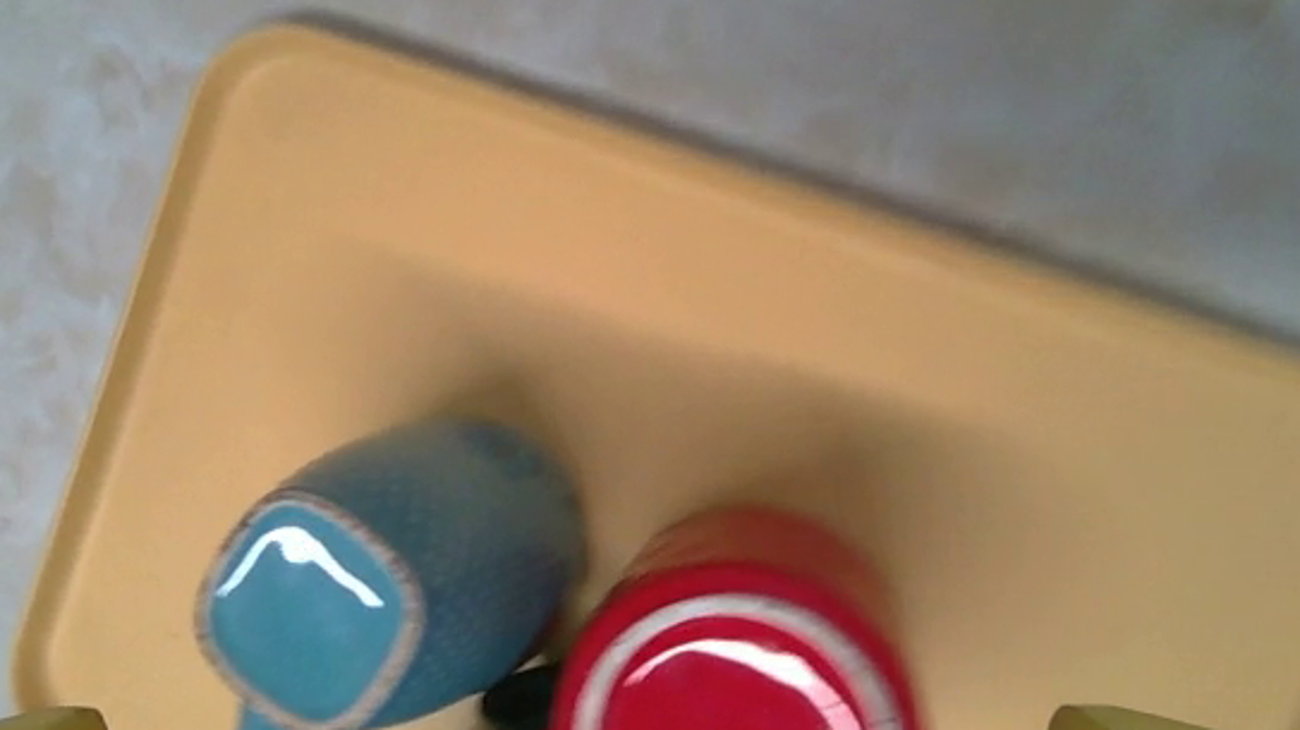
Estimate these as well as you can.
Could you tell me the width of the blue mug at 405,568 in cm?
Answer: approximately 6.6 cm
